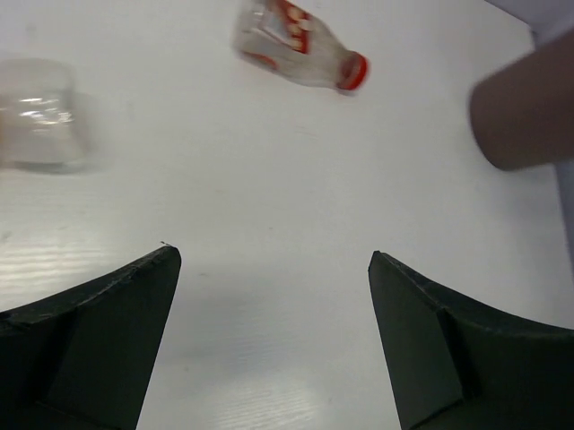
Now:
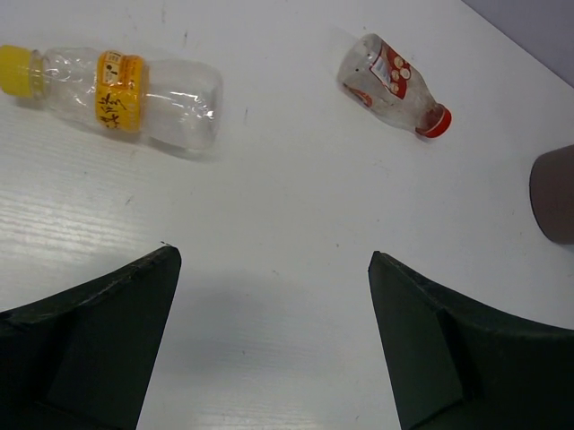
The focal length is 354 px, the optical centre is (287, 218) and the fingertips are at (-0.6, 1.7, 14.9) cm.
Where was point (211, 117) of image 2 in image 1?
[67, 120]
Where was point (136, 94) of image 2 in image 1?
out of view
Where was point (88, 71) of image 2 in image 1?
out of view
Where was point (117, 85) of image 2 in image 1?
out of view
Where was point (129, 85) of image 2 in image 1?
out of view
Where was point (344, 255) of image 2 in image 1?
[281, 238]
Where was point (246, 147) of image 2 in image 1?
[136, 144]
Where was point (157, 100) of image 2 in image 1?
out of view
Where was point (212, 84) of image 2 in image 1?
[61, 81]
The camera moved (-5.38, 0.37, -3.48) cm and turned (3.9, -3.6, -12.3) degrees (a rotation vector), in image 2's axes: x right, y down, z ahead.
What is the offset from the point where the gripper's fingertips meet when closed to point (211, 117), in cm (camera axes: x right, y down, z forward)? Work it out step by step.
Same point in image 1: (67, 120)
Lens distortion: small
Corrected for the turn = (67, 120) rotated by (-3.9, 3.6, 12.3) degrees = (122, 109)
Parallax in x = 122 - 211 = -89 px
Pixels from centre = 122 - 287 = -165 px
Depth = (focal length * move right - pixels from centre * move ahead) / parallax = (354 * (-5.38) - (-165) * (-3.48)) / (-89) = (-1904.52 - 574.2) / (-89) = -2478.72 / (-89) = 27.9 cm
Right of the camera = (x - centre x) * depth / focal length = (211 - 287) * 27.9 / 354 = -6.0 cm
Down from the camera = (y - centre y) * depth / focal length = (117 - 218) * 27.9 / 354 = -8.0 cm
From the fingertips = (right, down, depth) - fingertips = (-6.0, -8.0, 27.9) - (-0.6, 1.7, 14.9) = (-5.4, -9.7, 13.0) cm
Would the fingertips close on that exact spot? no
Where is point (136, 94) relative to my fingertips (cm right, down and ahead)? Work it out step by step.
Same point in image 1: out of view, so can't triangulate
Estimated depth ≈ 23.9 cm
Right of the camera = (x - centre x) * depth / focal length = (136 - 287) * 23.9 / 354 = -10.2 cm
Down from the camera = (y - centre y) * depth / focal length = (94 - 218) * 23.9 / 354 = -8.4 cm
From the fingertips = (right, down, depth) - fingertips = (-10.2, -8.4, 23.9) - (-0.6, 1.7, 14.9) = (-9.6, -10.1, 9.0) cm
Would the fingertips close on that exact spot? no
